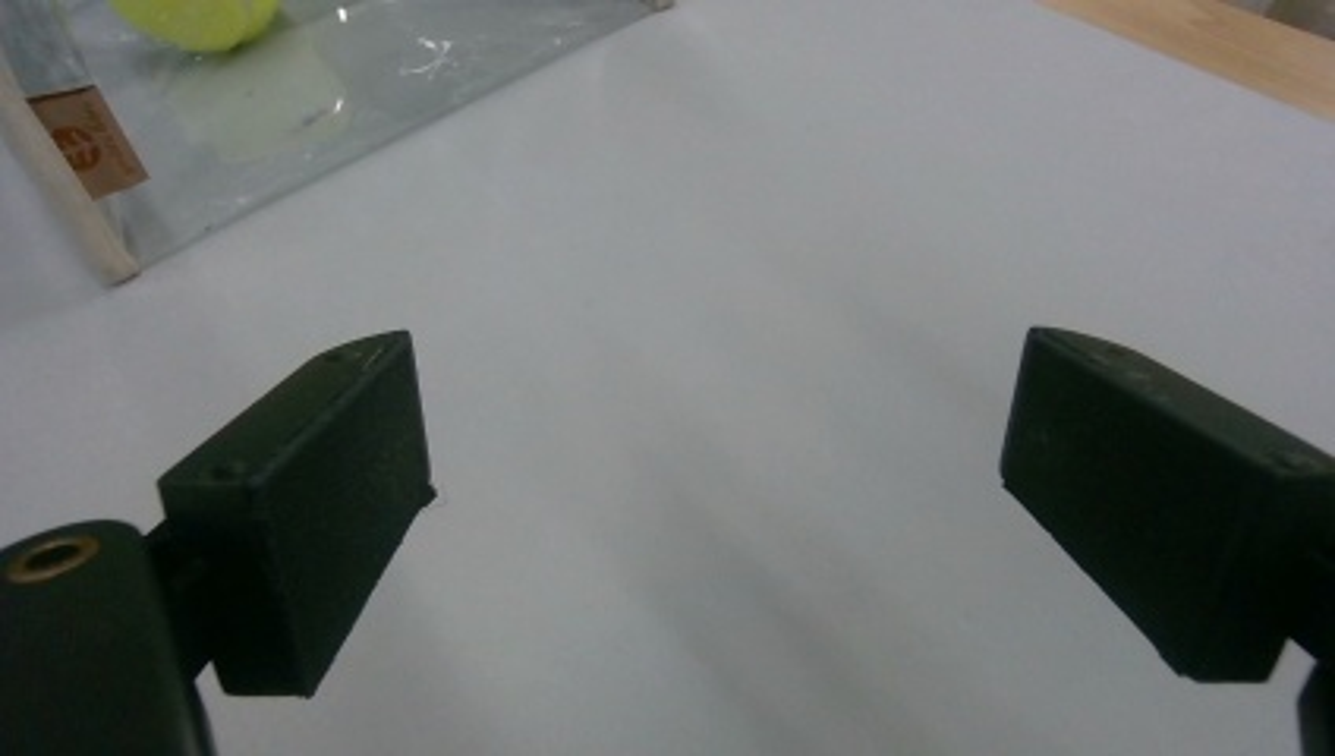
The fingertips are 6.7 cm off the work surface.
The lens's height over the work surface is 16.7 cm.
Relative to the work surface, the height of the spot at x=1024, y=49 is 0.0 cm.
